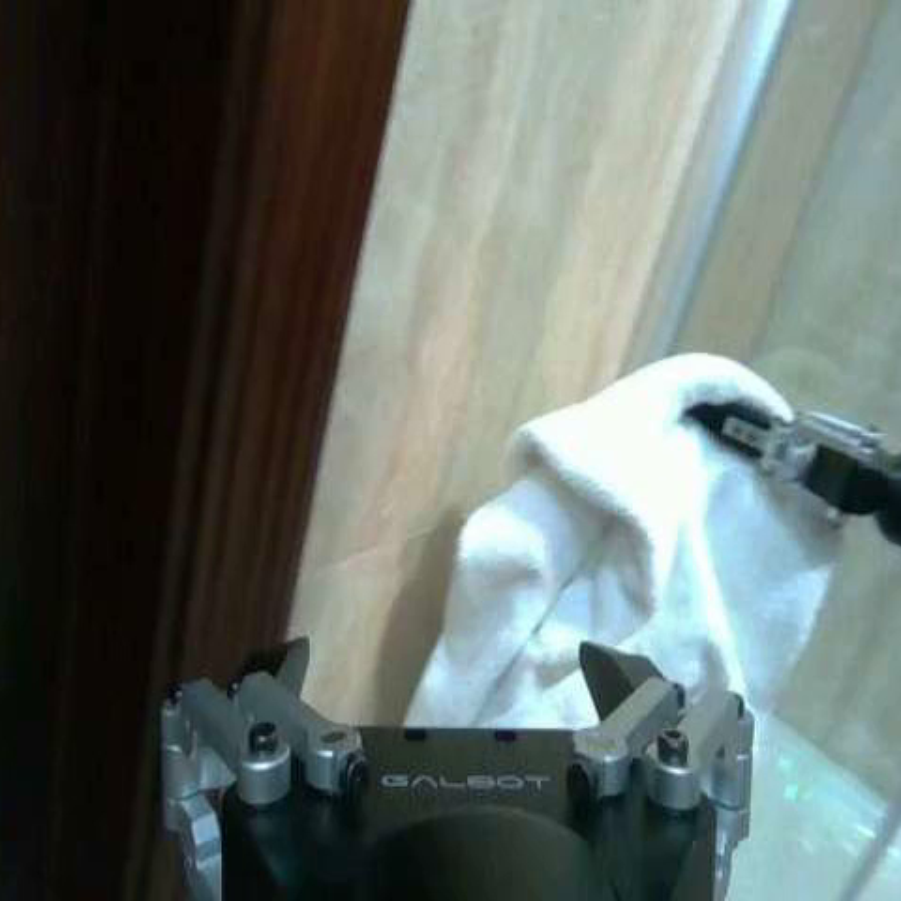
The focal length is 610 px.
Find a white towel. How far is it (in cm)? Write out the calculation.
Position in the image: (639, 535)
Edges: (460, 540), (838, 540)
Size in the image = 838 - 460 = 378 px
Real size: about 26.1 cm
Distance = focal length * real size / size in the image = 610 * 26.1 / 378 = 42.1 cm
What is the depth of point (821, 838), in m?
0.673
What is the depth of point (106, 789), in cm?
38.9
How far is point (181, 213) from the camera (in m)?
0.241
